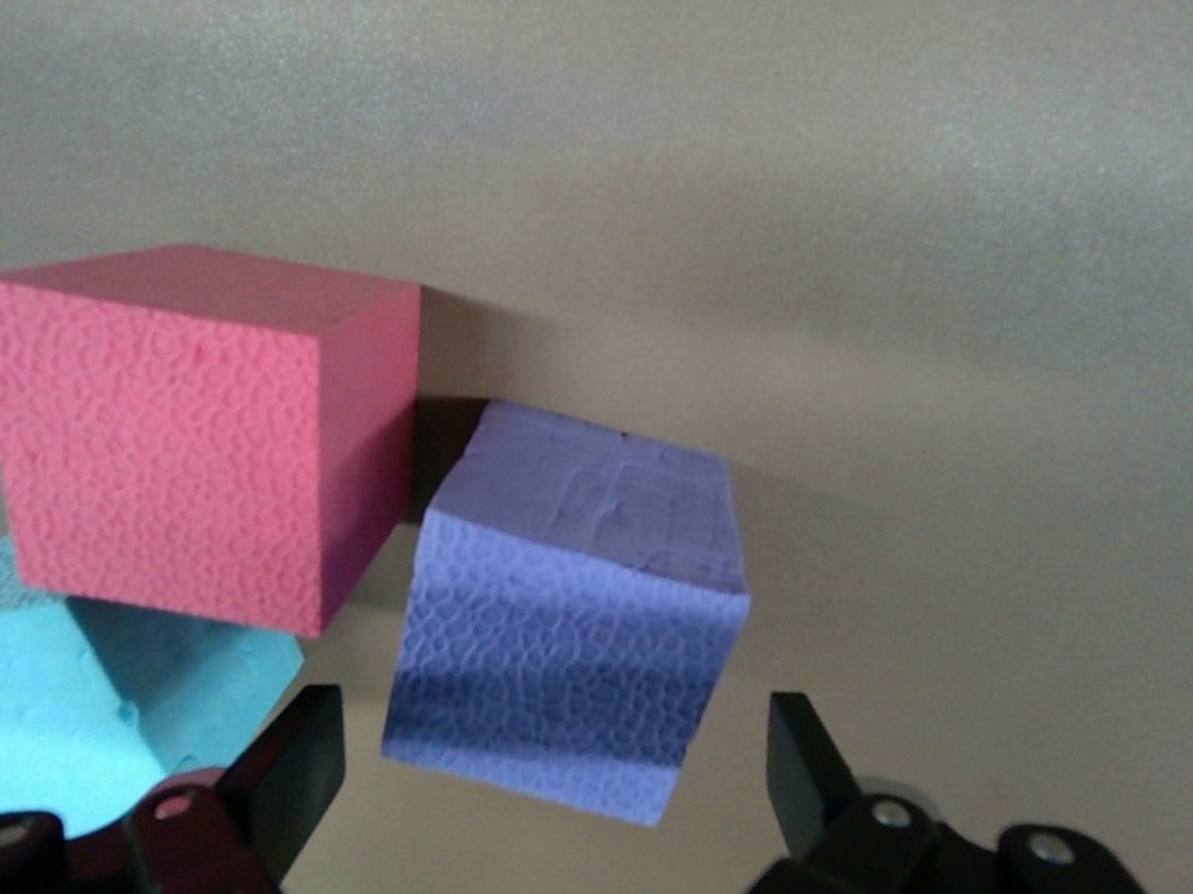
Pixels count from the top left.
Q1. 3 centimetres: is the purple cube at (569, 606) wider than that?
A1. yes

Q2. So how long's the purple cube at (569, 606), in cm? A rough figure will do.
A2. 8 centimetres

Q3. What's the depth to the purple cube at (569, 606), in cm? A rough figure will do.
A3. 13 centimetres

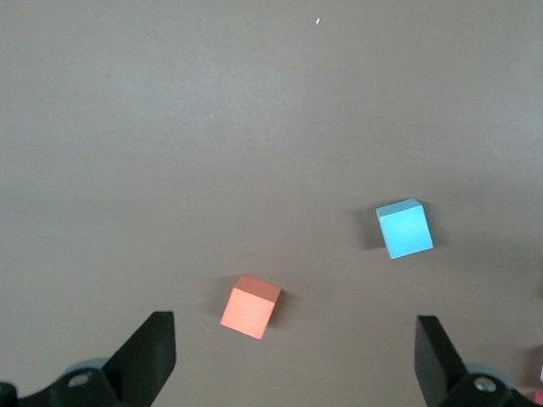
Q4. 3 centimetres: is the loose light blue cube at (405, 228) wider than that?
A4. yes

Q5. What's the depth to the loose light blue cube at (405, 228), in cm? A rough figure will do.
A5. 55 centimetres

